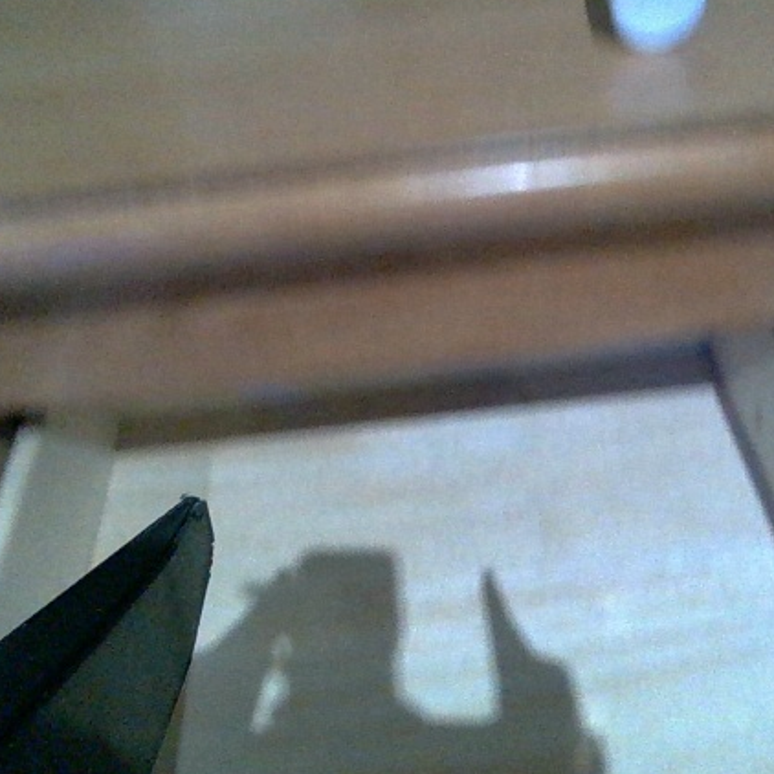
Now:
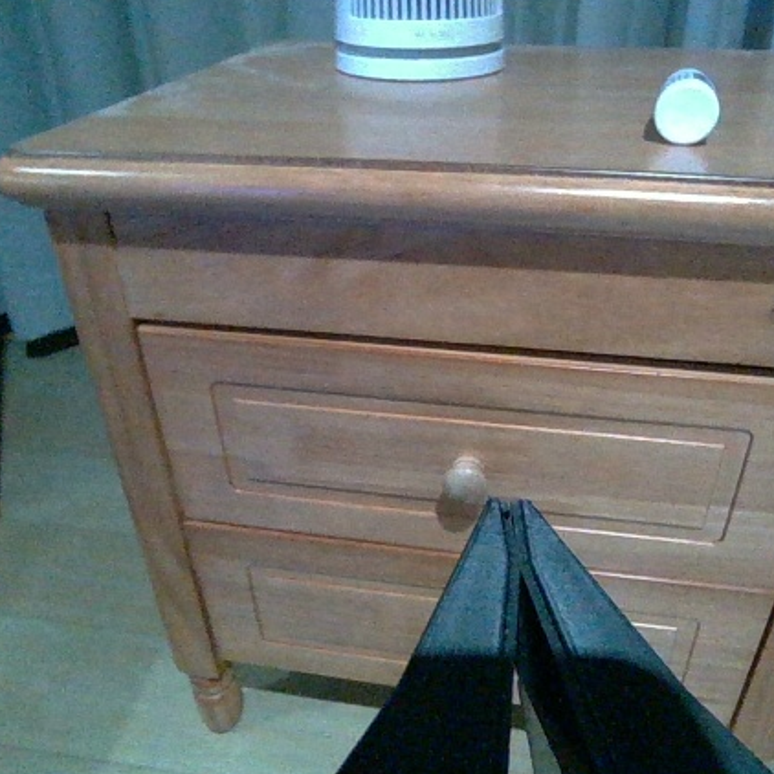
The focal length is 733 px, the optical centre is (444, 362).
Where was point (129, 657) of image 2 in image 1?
hidden
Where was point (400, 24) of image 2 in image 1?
out of view
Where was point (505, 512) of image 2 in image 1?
on the gripper
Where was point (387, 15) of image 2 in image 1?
out of view
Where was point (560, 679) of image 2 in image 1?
on the gripper
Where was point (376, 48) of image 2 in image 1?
out of view
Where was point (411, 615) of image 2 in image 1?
hidden
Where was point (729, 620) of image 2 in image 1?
hidden
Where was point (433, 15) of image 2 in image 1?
out of view
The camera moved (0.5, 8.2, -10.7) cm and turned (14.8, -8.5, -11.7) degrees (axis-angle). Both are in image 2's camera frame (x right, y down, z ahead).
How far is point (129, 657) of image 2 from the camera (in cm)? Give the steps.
Same point in image 1: hidden, so can't triangulate
Estimated depth: about 68.7 cm
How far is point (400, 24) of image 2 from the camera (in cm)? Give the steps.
Same point in image 1: out of view, so can't triangulate
Estimated depth: about 49.1 cm
